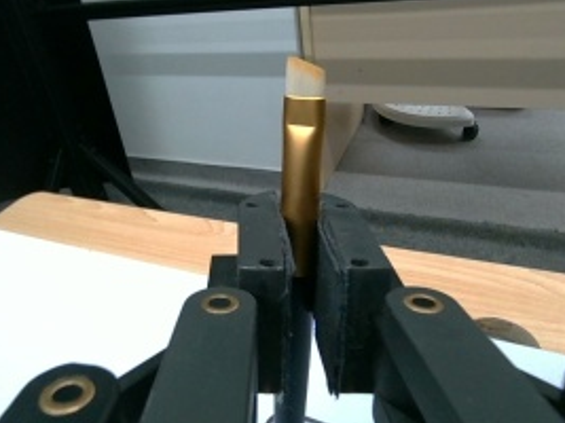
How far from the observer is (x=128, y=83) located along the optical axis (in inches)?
61.41

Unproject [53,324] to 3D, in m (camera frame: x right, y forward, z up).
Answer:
(-0.179, 0.349, -0.088)

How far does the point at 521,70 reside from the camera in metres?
1.174

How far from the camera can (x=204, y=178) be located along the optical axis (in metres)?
1.690

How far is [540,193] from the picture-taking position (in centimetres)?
144.6

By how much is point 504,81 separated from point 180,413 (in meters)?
1.339

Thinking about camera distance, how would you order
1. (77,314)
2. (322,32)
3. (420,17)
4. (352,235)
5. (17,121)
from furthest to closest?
(17,121) > (322,32) > (420,17) > (77,314) > (352,235)

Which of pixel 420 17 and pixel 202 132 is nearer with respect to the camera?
pixel 420 17

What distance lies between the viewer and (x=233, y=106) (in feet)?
4.838

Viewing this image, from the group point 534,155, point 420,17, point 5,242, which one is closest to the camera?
point 5,242

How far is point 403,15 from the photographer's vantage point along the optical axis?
1.186 m

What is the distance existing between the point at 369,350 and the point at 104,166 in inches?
60.36

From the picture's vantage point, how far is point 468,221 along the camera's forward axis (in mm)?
1375

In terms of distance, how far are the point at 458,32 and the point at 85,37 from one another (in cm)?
99.1

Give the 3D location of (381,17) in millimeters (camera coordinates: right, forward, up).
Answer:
(257, 1204, 505)

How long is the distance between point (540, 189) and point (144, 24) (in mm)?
1335

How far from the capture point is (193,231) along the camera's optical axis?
0.459 metres

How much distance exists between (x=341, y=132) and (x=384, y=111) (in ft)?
0.798

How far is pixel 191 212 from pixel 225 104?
14.80 inches

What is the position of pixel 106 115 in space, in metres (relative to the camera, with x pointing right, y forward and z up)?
(-0.543, 1.381, 0.298)

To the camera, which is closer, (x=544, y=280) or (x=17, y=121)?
(x=544, y=280)

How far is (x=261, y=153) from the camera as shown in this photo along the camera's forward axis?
154.8 centimetres
